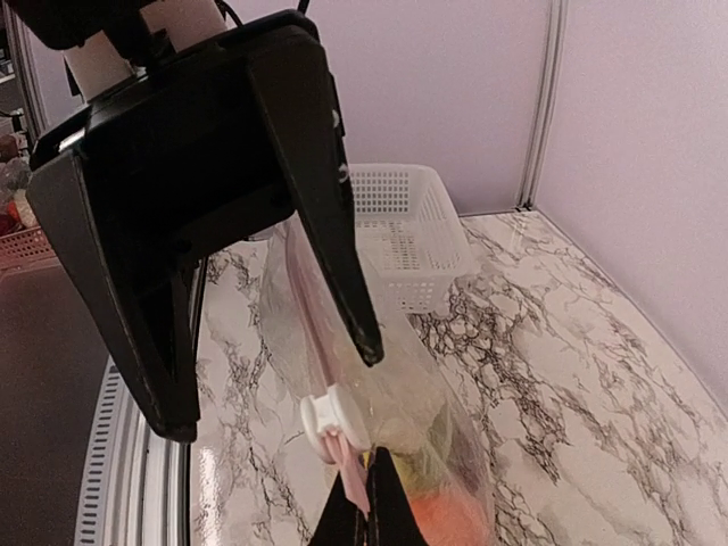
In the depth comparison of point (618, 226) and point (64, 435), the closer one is point (64, 435).
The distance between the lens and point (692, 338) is 18 in.
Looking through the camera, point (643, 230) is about 22 in away.
